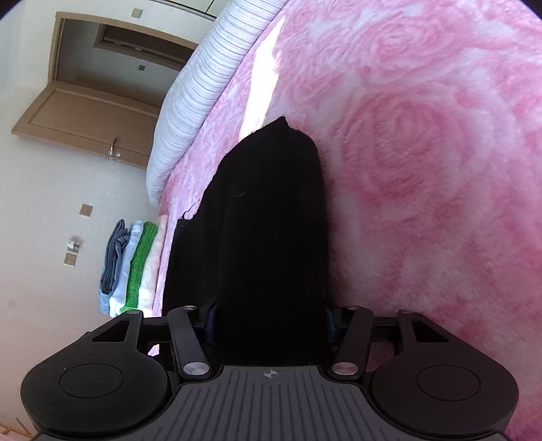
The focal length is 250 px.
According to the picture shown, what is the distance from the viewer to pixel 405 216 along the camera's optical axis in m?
0.113

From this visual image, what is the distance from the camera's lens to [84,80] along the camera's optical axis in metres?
1.858

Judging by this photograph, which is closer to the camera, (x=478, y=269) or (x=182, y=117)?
(x=478, y=269)

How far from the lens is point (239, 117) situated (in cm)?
43.7

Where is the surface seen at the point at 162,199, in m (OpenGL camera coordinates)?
(-0.453, 0.143, -0.957)

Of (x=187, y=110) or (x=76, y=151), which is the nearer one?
(x=187, y=110)

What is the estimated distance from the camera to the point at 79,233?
1.387m

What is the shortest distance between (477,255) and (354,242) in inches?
2.80

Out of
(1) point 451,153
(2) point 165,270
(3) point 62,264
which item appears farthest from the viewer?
(3) point 62,264

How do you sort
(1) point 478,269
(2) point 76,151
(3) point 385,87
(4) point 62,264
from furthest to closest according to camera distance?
(2) point 76,151
(4) point 62,264
(3) point 385,87
(1) point 478,269

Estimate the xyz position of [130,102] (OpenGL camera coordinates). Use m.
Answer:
(-1.318, 1.222, -1.834)

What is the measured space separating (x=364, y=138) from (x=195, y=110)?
68.4 centimetres

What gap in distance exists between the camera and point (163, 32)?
4.592 ft

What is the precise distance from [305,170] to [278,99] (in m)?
0.195

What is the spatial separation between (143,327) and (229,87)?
0.667m

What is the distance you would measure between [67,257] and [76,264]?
0.079 meters

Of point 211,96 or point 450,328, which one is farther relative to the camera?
point 211,96

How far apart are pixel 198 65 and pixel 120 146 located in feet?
4.986

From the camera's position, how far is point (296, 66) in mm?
289

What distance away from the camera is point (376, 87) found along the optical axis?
0.151m

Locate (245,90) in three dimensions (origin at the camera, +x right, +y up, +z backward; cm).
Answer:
(-5.6, 29.3, -45.3)

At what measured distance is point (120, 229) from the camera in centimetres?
63.9

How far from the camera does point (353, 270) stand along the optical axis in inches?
5.20
